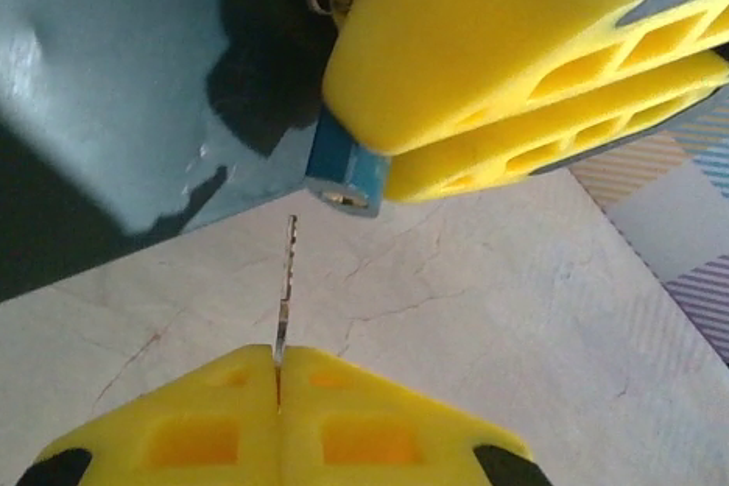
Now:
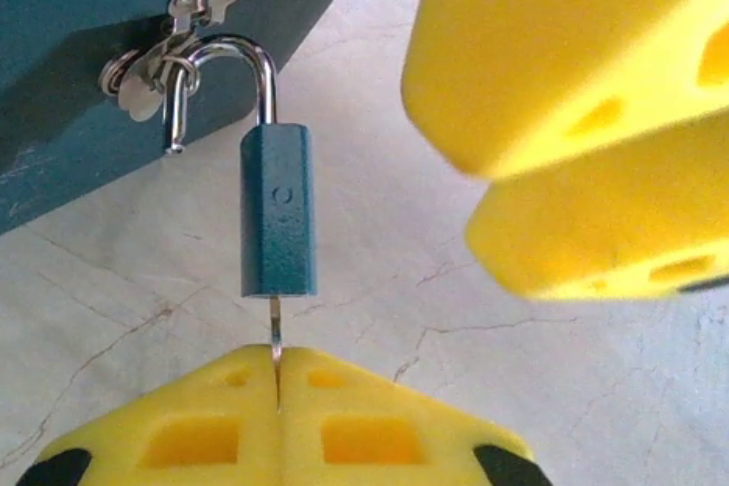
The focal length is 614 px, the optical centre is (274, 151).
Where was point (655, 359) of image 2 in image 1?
[521, 316]
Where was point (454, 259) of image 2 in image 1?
[371, 251]
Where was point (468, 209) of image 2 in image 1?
[380, 202]
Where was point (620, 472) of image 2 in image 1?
[494, 416]
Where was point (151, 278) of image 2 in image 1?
[140, 308]
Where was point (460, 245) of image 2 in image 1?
[375, 238]
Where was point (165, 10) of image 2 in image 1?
moved
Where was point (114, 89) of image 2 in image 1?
moved
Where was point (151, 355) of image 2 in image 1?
[149, 378]
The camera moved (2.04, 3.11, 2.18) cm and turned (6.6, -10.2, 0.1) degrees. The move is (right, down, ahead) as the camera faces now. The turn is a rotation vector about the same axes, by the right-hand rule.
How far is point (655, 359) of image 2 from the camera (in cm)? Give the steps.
Match in image 1: (521, 316)
Lens distortion: small
With the camera's turn undone = (521, 316) rotated by (-6.6, 10.2, -0.1) degrees = (674, 415)
Disparity in y = 415 - 359 = 56 px
Pixels from centre = 415 - 151 = 264 px
Depth = (focal length * move down - pixels from centre * move ahead) / disparity = (614 * 3.11 - 264 * 2.18) / 56 = (1909.54 - 575.52) / 56 = 1334.02 / 56 = 23.8 cm
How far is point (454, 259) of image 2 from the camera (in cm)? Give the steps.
Match in image 1: (371, 251)
Lens distortion: small
With the camera's turn undone = (371, 251) rotated by (-6.6, 10.2, -0.1) degrees = (492, 332)
Disparity in y = 332 - 259 = 73 px
Pixels from centre = 332 - 151 = 181 px
Depth = (focal length * move down - pixels from centre * move ahead) / disparity = (614 * 3.11 - 181 * 2.18) / 73 = (1909.54 - 394.58) / 73 = 1514.96 / 73 = 20.8 cm
